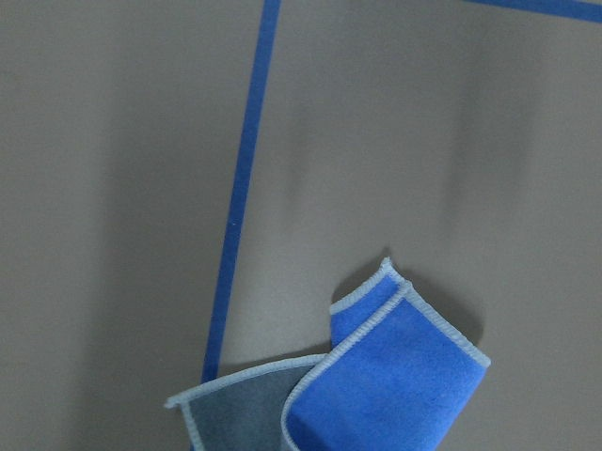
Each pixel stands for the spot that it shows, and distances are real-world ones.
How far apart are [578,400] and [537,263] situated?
0.312 feet

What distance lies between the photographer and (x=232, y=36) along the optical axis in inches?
10.45

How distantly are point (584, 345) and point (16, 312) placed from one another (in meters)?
0.37

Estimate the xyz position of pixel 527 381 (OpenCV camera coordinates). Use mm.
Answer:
(145, 102, 279)

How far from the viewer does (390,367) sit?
0.869 ft

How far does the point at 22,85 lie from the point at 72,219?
9.1cm

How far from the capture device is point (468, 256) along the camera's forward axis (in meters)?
0.27

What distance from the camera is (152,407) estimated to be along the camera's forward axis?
297mm

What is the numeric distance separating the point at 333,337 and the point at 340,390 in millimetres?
32

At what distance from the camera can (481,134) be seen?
26.3 centimetres

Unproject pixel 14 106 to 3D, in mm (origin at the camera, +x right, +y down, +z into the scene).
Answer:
(-185, -76, 279)

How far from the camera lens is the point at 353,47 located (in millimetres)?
262

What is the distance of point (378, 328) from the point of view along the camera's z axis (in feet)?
0.87

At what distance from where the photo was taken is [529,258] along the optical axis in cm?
27.0

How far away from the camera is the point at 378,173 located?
0.27m

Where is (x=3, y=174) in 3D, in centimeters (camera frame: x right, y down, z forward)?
(-19.7, -3.3, 28.5)

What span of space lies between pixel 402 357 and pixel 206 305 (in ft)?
0.42

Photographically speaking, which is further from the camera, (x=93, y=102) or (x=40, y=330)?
(x=40, y=330)

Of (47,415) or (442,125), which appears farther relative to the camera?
(47,415)

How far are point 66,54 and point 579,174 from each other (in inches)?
12.83

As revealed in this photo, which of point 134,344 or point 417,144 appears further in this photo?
point 134,344
